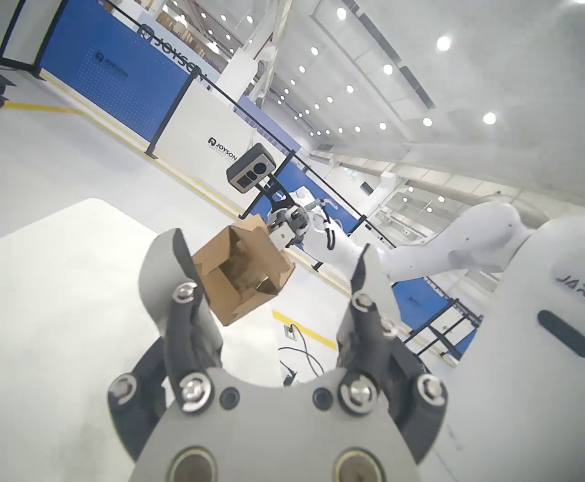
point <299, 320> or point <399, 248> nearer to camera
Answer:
Point <399, 248>.
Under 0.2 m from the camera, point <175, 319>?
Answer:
Yes.
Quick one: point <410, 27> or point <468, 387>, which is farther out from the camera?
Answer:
Point <410, 27>.
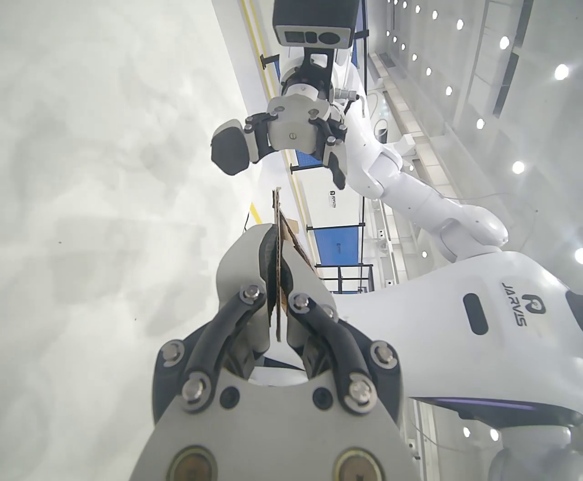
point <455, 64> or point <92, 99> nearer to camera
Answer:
Point <92, 99>.
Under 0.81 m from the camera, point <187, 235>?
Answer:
Yes.
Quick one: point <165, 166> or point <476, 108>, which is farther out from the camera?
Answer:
Point <476, 108>.
